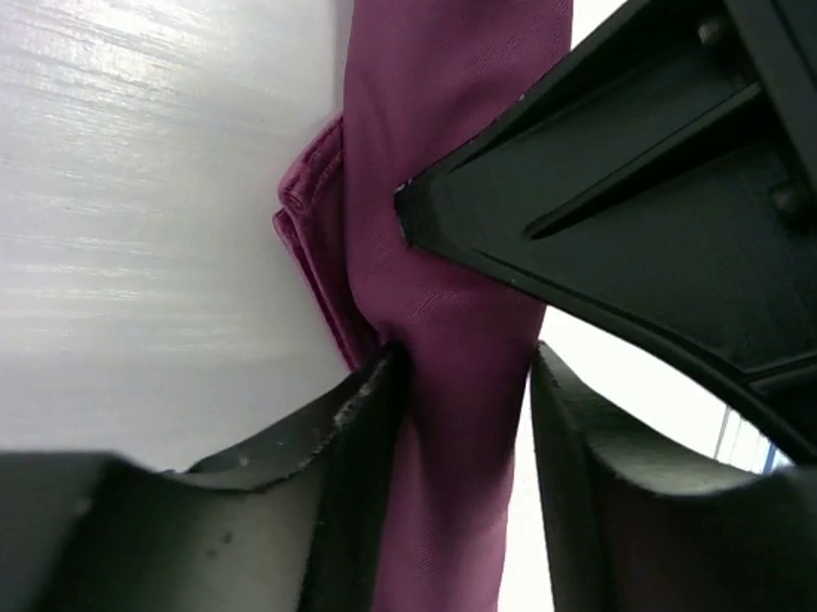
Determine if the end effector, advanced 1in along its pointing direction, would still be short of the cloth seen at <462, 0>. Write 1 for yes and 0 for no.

1

